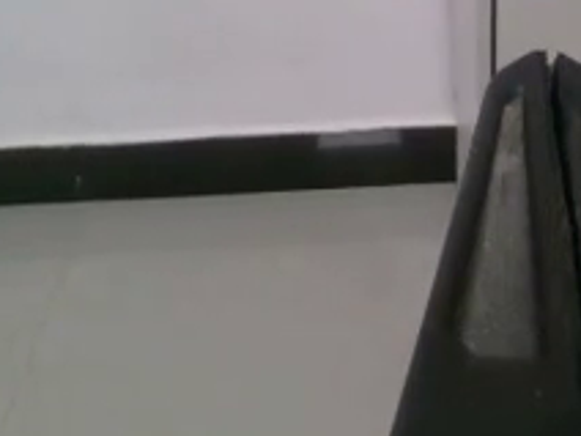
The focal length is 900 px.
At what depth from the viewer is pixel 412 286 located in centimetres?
91.1

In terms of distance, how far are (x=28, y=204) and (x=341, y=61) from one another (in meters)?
0.39

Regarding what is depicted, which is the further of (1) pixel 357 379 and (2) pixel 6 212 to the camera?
(2) pixel 6 212

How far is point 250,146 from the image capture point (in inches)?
39.90

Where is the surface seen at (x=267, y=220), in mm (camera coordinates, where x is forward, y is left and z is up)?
(1009, 21, -1)

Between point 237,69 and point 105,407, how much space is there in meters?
0.35

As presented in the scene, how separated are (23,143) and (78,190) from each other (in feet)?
0.25

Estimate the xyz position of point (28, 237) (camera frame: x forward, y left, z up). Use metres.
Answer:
(1.048, 0.274, -0.017)

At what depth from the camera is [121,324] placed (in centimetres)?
95.5

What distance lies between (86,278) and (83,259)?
1.06 inches

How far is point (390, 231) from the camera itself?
974 mm

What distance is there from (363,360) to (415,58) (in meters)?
0.32

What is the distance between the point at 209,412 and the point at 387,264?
0.744 feet

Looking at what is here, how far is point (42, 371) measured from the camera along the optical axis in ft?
3.07

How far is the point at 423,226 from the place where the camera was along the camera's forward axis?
38.11 inches

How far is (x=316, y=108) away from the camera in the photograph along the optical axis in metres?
0.99

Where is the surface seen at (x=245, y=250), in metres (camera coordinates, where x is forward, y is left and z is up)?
(0.991, 0.043, -0.033)

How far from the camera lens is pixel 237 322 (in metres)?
0.94

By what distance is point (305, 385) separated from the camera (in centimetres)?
87.7
